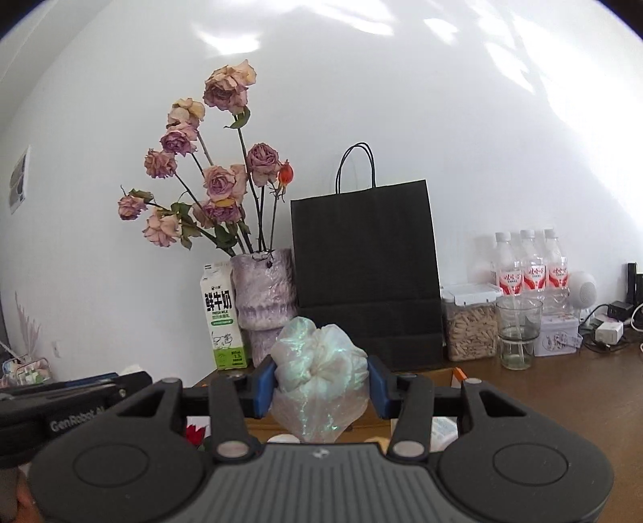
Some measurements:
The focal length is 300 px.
[request] Tell me how far into the scene point (x=490, y=287) sits, measured from the camera. Use millimetres.
[reply] That's 497 millimetres.
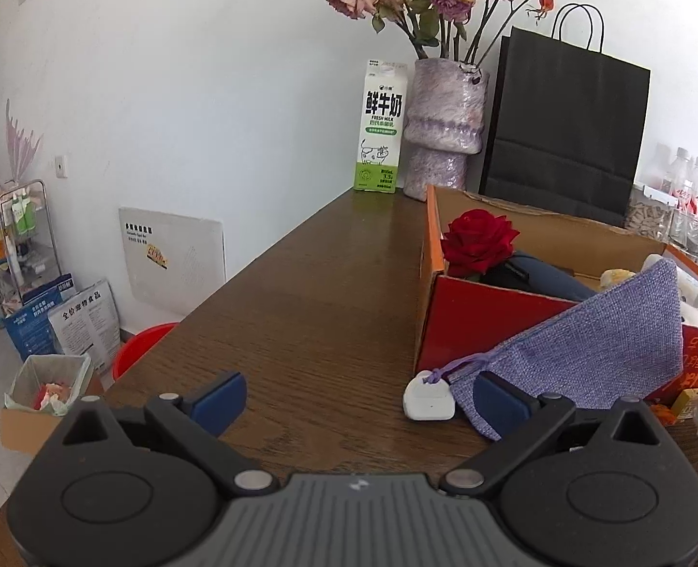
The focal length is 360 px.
[request] Tell me how far into the scene point (x=245, y=429) sits, measured from the camera. Use millimetres.
[reply] That's 169 millimetres.
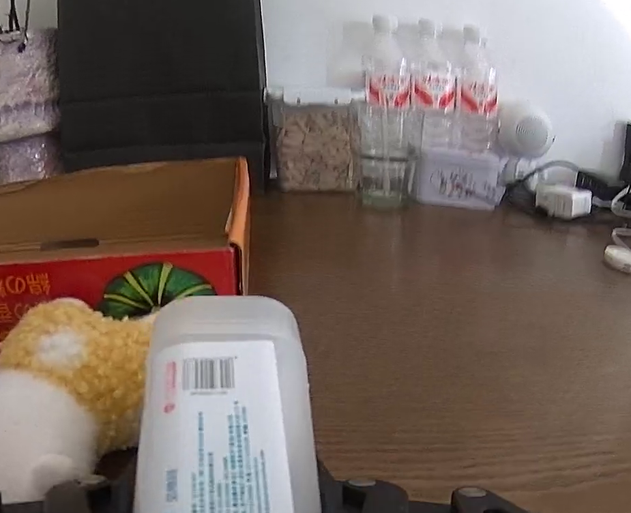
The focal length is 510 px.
[request] Tell me how far into the scene point (x=59, y=356) sits, measured from the camera. Use millimetres.
[reply] That's 164 millimetres.
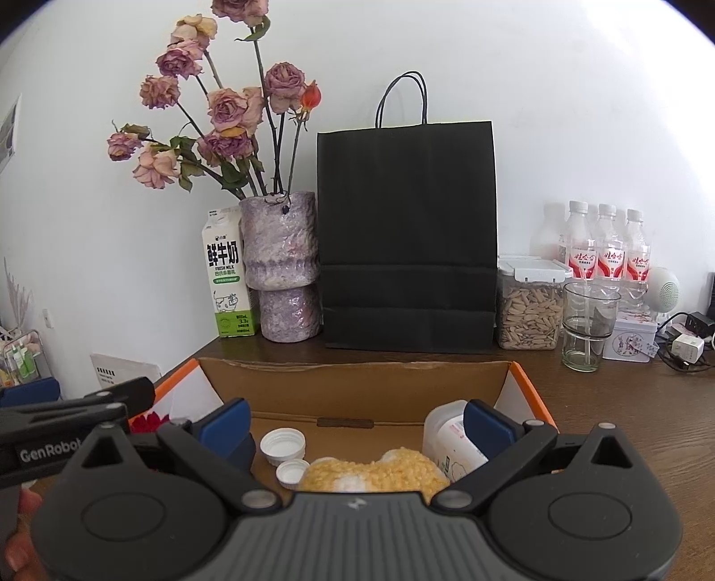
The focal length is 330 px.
[request] Tell me how far into the scene point (x=176, y=344) sits, measured from the camera. Use millimetres.
[reply] That's 776 millimetres.
